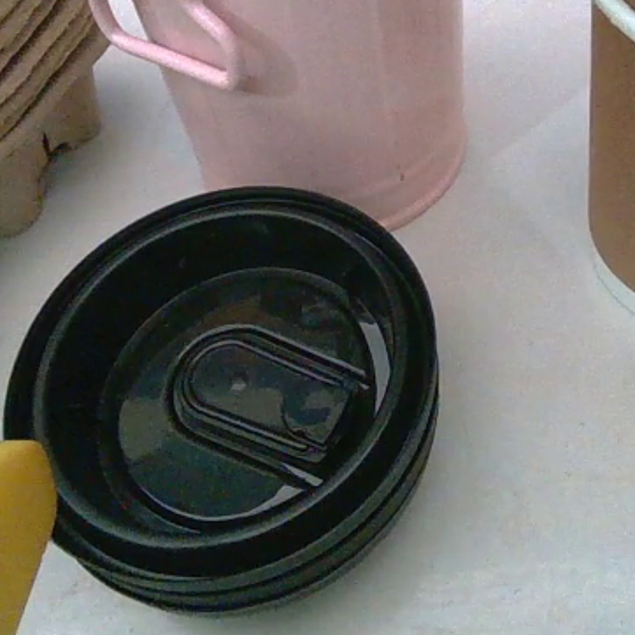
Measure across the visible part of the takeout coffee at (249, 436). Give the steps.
Real size ≈ 9.1 cm
Edge pixels: (148, 216), (318, 586)
Size in pixels = √((318 − 148)² + (586 − 216)²) = 407 px
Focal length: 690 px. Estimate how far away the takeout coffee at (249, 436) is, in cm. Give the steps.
Depth = focal length × real size / size in pixels = 690 × 9.1 / 407 = 15.4 cm
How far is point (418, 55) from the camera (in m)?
0.174
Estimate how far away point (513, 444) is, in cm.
16.7
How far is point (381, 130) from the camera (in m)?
0.182
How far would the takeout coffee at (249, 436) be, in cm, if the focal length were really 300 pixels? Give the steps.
Depth = focal length × real size / size in pixels = 300 × 9.1 / 407 = 6.7 cm
